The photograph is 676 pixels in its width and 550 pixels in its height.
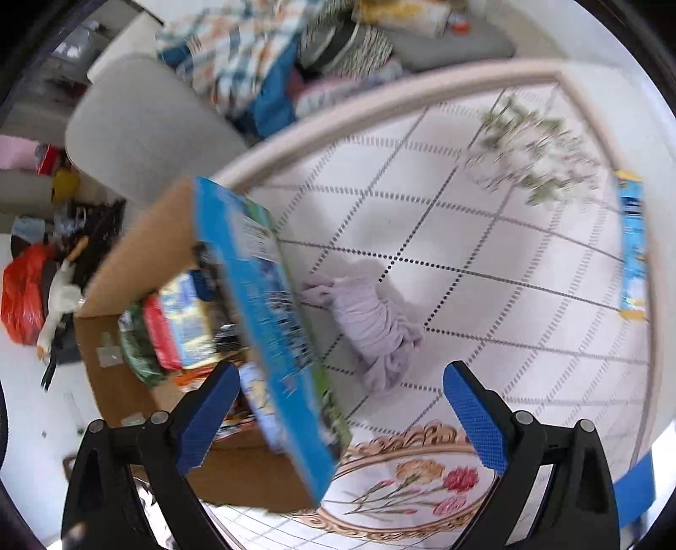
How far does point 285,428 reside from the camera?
136 mm

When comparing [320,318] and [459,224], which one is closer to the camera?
[459,224]

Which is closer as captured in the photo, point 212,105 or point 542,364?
point 542,364

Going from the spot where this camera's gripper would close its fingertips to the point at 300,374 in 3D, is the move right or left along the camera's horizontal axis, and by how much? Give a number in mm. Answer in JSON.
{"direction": "left", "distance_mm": 30}

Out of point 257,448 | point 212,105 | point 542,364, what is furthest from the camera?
point 212,105

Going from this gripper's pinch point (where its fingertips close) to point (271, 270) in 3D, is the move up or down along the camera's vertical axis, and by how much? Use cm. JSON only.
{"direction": "up", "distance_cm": 4.9}

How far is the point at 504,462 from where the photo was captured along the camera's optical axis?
0.167 feet

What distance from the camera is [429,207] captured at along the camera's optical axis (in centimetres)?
21.6

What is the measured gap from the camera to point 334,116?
232 millimetres

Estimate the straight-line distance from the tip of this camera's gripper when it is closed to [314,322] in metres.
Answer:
0.118

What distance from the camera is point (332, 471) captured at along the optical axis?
163 millimetres

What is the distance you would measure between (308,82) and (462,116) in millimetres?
659

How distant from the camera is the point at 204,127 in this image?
492mm

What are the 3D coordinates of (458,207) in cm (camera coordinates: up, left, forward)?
(7.2, -10.7, 20.9)

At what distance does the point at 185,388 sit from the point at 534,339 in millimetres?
359

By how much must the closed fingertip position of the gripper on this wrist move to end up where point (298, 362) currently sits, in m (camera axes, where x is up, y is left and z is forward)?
(-0.023, 0.031, 0.061)

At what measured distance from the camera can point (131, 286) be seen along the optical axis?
0.803ft

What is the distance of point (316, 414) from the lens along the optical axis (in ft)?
0.596

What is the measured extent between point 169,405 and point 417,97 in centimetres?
51.4

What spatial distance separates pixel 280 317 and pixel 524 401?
0.250m

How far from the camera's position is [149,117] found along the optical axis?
15.27 inches

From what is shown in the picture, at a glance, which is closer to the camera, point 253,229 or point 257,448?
point 253,229

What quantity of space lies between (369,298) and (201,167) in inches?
27.50

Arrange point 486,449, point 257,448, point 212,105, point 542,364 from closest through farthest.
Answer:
point 486,449, point 542,364, point 257,448, point 212,105

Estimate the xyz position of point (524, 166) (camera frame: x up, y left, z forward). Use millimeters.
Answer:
(119, -184, 188)

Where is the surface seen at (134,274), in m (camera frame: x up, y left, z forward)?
(0.014, 0.233, 0.225)

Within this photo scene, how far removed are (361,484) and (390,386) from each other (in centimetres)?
14.7
